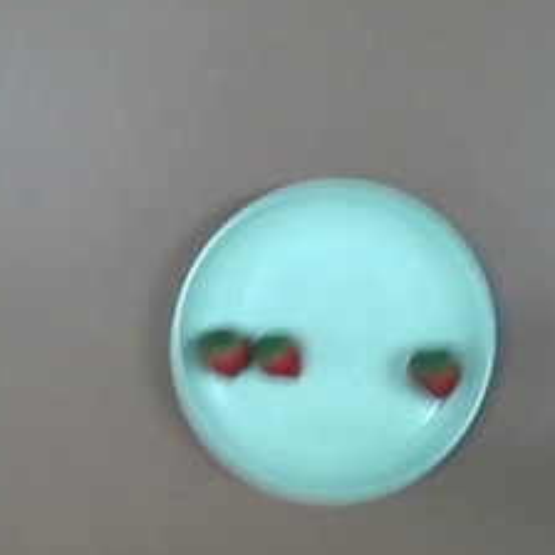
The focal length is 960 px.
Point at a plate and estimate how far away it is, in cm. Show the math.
Position in the image: (348, 263)
Opposite edges: (333, 179), (333, 504)
Apparent size = 504 - 179 = 325 px
True size: about 20.5 cm
Distance from the camera = focal length * true size / apparent size = 960 * 20.5 / 325 = 60.6 cm
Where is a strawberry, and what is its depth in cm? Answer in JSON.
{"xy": [434, 367], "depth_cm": 60.0}
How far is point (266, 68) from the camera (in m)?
0.611
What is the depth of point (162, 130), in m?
0.619
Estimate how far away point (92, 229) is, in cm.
62.8
